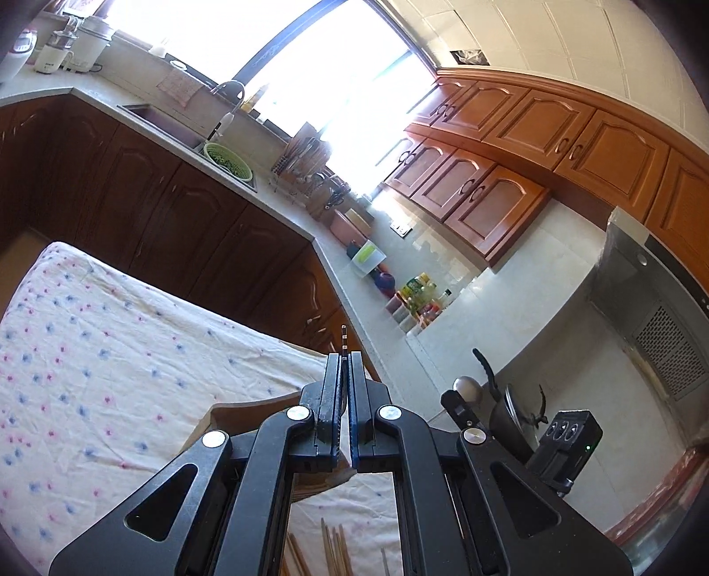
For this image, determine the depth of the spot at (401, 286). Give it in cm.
154.3 cm
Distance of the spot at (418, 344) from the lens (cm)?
106.1 cm
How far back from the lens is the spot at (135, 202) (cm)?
88.7 cm
